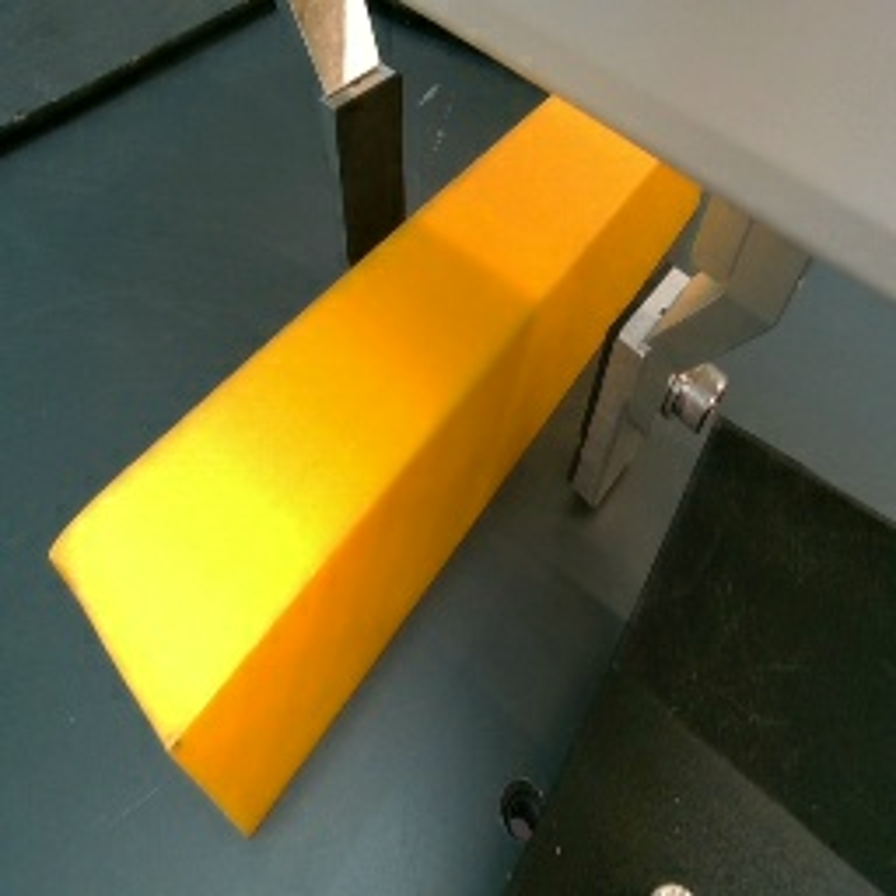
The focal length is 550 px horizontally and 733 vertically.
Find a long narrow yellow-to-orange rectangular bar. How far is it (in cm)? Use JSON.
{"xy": [246, 575], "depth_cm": 8.3}
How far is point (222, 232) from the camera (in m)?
0.193
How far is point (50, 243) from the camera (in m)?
0.192
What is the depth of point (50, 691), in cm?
11.3
